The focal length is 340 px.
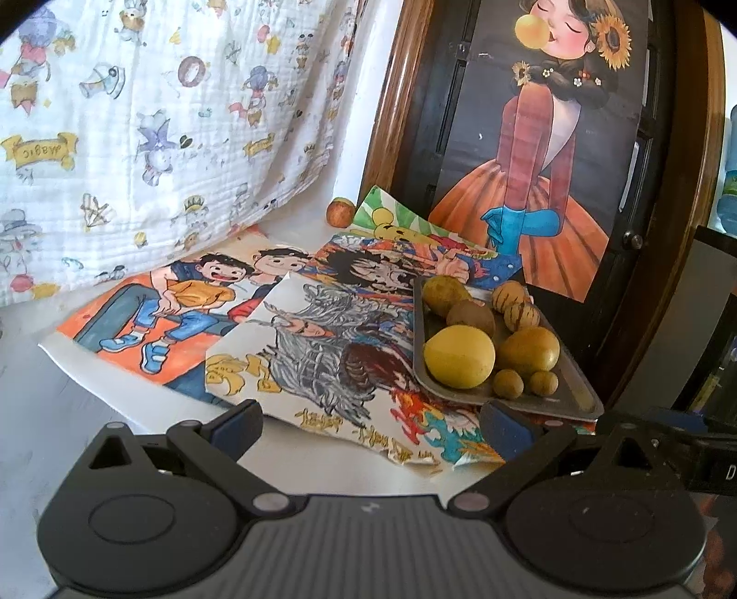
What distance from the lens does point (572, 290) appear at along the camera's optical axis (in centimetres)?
100.4

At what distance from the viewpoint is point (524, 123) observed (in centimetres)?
82.9

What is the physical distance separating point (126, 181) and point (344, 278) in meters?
0.313

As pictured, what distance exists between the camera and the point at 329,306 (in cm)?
38.0

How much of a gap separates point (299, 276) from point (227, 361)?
7.97 inches

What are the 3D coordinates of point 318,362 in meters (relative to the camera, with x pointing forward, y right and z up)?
(0.277, -0.043, -0.036)

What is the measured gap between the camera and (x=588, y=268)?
37.76 inches

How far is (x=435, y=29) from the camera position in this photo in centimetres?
75.7

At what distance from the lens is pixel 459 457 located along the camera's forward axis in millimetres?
225

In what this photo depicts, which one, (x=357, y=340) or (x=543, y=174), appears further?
(x=543, y=174)

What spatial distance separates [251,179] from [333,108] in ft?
0.964

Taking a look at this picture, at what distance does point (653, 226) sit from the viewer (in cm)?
80.4

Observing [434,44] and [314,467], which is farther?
[434,44]

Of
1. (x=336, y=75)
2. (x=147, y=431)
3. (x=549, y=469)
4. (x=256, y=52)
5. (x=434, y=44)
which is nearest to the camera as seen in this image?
(x=549, y=469)

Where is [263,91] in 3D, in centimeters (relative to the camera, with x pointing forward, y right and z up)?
(35.7, -14.0, 29.7)

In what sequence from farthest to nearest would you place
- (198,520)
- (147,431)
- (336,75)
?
(336,75), (147,431), (198,520)

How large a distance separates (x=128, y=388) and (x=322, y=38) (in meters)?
0.565

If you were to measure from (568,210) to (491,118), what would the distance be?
36.9 centimetres

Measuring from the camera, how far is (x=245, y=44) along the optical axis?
28.3 centimetres

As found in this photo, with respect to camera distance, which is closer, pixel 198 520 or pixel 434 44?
pixel 198 520

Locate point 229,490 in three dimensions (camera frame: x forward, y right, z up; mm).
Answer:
(60, -29, -35)

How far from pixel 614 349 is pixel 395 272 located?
0.880 metres

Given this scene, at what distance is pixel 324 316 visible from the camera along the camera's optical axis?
36.1 centimetres
